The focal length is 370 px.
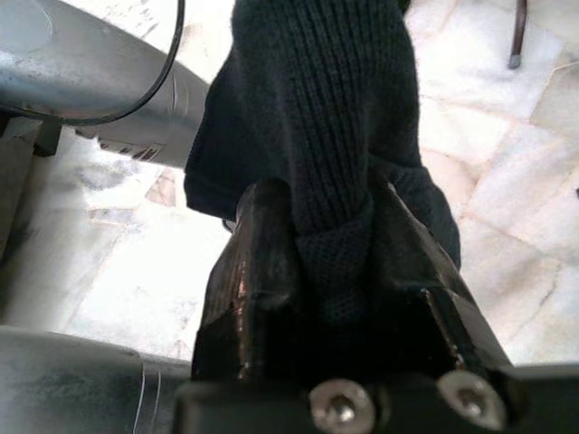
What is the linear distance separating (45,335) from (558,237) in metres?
0.841

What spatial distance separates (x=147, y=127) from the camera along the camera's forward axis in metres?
0.289

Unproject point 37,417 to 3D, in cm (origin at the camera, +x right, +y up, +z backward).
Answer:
(-12.5, -10.3, -18.2)

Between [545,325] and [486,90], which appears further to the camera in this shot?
[486,90]

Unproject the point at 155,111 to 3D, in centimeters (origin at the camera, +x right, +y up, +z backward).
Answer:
(-10.4, 7.8, -28.4)

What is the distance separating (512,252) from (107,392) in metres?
0.753

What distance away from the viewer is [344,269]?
6.1 centimetres

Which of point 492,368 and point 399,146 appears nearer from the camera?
point 492,368

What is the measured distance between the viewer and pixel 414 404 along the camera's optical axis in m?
0.056

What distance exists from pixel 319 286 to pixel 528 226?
0.827m

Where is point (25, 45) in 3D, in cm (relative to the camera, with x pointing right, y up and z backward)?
(-16.6, 10.5, -23.2)

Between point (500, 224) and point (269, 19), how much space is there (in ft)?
2.689

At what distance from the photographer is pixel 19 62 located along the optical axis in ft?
0.756

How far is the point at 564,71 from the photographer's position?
0.846 meters

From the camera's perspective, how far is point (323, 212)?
2.44 inches

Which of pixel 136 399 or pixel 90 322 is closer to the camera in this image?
pixel 136 399

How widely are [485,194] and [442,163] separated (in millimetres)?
114

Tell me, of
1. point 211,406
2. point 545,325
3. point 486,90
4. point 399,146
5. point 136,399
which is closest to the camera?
point 211,406

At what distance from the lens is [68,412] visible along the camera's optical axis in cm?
19.3

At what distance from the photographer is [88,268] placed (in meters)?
0.974

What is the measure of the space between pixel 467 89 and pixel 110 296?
1022 millimetres

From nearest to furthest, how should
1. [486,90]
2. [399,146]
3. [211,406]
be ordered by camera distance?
[211,406]
[399,146]
[486,90]

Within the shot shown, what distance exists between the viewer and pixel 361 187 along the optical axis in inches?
2.49
